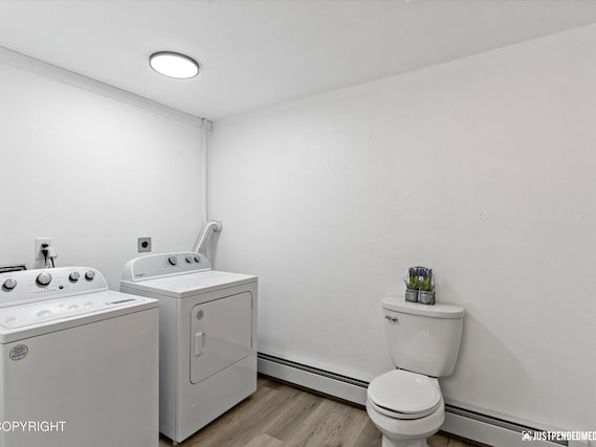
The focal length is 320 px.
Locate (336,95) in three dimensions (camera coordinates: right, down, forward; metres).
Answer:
(0.27, -0.91, 2.27)

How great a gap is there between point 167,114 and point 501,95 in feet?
7.58

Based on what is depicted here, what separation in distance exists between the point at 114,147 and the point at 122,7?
1.03m

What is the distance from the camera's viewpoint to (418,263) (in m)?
1.98

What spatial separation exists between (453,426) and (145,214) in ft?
8.05

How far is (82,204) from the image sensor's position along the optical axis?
1.99 m

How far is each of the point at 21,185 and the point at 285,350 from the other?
6.69ft

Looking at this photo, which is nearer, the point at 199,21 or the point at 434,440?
the point at 199,21

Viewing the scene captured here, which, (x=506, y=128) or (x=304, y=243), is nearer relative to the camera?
(x=506, y=128)

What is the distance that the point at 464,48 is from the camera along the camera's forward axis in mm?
1771

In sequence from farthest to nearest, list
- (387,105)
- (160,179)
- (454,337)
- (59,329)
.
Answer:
(160,179) > (387,105) > (454,337) > (59,329)

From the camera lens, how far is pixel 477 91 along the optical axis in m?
1.84

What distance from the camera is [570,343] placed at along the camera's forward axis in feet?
5.32

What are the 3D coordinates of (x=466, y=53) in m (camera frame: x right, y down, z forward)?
(0.95, -0.96, 1.83)

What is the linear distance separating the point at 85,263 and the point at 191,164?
1.17 m

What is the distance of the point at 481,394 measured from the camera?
181 centimetres

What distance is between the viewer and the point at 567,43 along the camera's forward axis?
5.38 ft

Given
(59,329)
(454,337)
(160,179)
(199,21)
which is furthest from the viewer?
(160,179)

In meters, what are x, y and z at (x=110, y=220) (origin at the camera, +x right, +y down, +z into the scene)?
(-1.30, -0.02, 2.15)

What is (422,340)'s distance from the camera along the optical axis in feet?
5.85

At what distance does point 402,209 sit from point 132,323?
1653mm

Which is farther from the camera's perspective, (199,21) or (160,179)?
(160,179)

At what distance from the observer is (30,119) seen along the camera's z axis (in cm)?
176
